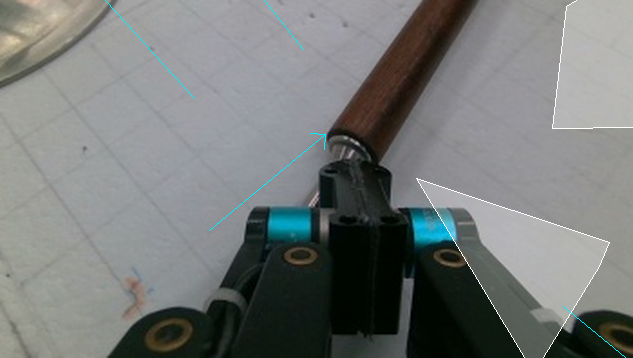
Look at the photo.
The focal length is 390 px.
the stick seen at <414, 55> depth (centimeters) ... 11.6
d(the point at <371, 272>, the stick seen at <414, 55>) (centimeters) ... 7.2
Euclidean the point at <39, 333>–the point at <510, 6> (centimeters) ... 19.1
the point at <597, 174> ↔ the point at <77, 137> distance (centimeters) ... 16.1
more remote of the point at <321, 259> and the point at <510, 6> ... point at <510, 6>
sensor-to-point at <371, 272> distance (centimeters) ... 7.3
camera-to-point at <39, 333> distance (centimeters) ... 9.2
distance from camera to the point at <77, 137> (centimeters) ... 12.3
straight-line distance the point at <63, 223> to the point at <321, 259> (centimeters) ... 8.3
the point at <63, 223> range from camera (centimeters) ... 10.8
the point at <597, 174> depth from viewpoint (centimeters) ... 11.6
